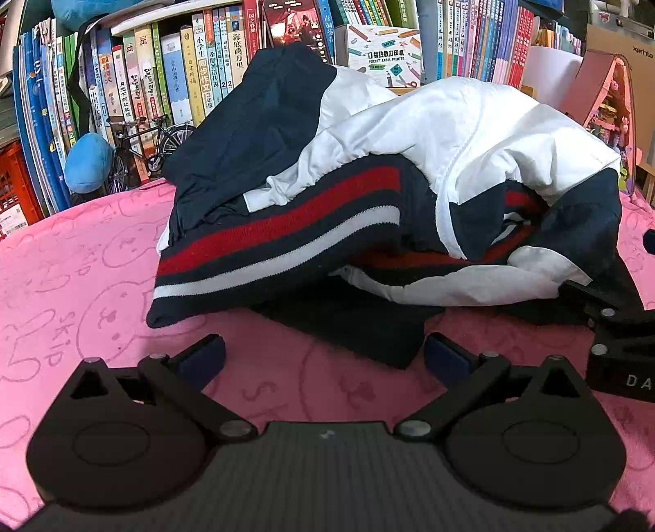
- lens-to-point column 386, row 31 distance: 12.6 in
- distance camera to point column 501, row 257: 6.5 in
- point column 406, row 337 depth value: 5.7 in
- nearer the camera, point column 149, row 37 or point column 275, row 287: Point column 275, row 287
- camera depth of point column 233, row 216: 5.8 in
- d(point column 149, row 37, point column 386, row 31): 12.5 in
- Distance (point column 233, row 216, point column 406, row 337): 4.1 in
